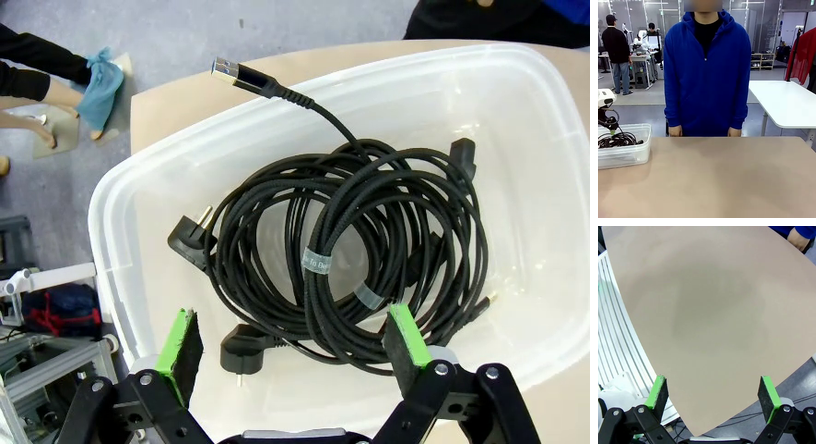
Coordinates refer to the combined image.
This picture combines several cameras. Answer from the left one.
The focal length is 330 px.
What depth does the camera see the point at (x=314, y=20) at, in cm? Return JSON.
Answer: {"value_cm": 115}
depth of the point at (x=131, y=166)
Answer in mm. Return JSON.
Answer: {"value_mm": 196}
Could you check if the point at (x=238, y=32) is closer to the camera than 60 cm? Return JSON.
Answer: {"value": false}
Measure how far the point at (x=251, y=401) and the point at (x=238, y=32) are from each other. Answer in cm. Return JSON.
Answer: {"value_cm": 136}
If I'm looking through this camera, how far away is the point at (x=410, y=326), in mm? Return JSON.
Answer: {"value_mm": 118}
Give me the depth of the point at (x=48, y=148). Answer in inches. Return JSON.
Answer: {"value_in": 56}
